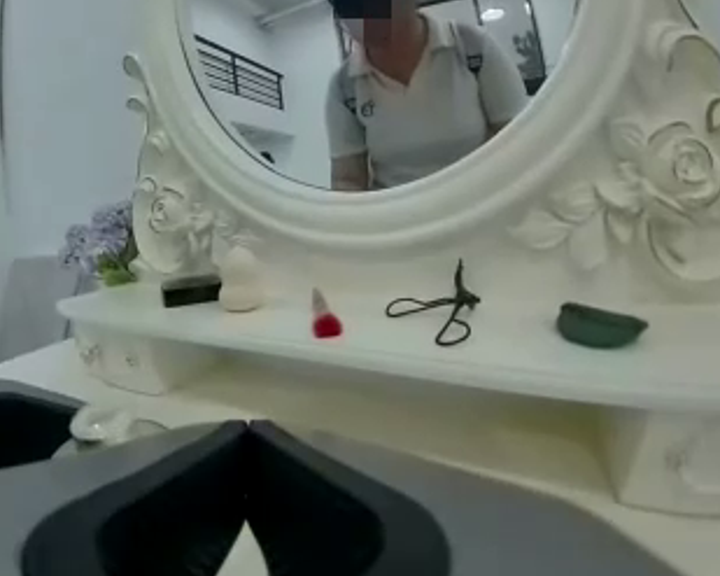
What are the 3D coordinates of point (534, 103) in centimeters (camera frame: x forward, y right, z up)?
(24.9, 13.8, 13.2)

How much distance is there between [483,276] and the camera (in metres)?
0.293

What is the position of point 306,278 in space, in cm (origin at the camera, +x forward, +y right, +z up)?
(34.5, -5.1, 0.9)

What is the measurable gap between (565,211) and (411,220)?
11.8 cm

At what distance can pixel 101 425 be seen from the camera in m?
0.127

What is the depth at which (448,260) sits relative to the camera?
298mm

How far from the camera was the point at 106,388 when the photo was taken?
31.8 cm

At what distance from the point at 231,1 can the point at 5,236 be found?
3.159ft

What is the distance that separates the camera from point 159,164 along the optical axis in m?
0.371

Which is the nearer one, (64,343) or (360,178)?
(360,178)

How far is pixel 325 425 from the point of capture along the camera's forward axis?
0.287 meters

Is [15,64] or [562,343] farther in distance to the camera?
[15,64]

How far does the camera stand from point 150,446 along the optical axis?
74 mm

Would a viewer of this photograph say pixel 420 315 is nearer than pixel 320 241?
Yes

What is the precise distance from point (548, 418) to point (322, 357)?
197 mm

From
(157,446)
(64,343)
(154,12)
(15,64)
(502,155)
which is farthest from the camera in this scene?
(15,64)

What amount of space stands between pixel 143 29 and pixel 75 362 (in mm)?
465

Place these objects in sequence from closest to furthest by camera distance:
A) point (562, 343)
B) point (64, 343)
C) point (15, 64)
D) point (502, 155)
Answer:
point (562, 343) < point (502, 155) < point (64, 343) < point (15, 64)

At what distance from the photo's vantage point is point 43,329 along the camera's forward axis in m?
0.577

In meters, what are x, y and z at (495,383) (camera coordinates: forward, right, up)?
(0.193, 0.073, -0.050)

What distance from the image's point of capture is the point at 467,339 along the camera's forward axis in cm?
23.0

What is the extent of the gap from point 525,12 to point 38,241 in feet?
3.333

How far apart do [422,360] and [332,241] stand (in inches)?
5.83
